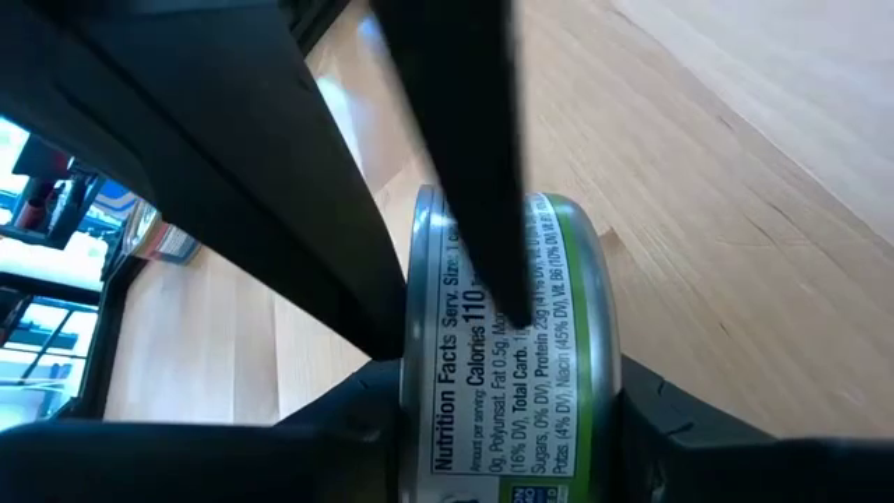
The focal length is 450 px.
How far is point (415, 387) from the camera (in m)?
0.065
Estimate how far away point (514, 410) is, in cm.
6.2
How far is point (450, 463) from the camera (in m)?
0.063
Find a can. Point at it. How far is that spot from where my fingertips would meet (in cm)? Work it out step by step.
Where the fingertips would meet: at (492, 335), depth: about 11.0 cm
Can: at (510, 390), depth: about 6.3 cm
Forward = object depth - fingertip depth = 6.3 - 11.0 = -4.7 cm
Right of the fingertips: about -0.2 cm
Down from the fingertips: about 0.0 cm
Distance = sqrt(forward^2 + right^2 + down^2) = sqrt((-4.7)^2 + (-0.2)^2 + 0.0^2) = 4.7 cm
